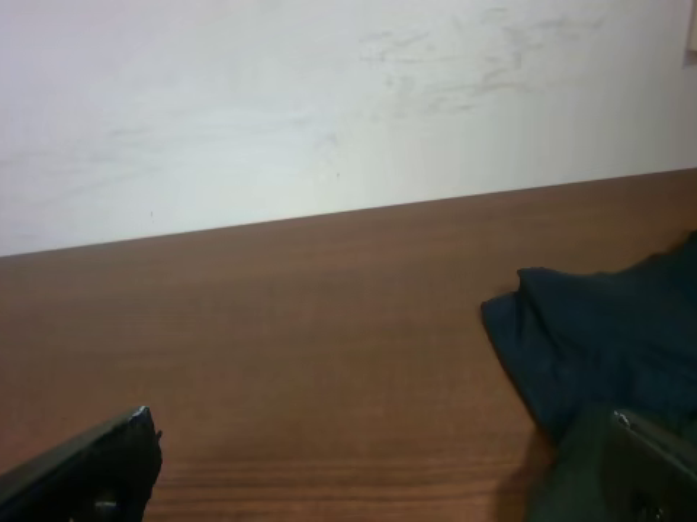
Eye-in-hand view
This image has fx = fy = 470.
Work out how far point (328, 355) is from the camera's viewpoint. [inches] 15 in
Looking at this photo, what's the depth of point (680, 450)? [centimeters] 7 cm
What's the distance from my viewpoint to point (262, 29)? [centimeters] 54 cm
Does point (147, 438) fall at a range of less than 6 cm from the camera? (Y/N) N
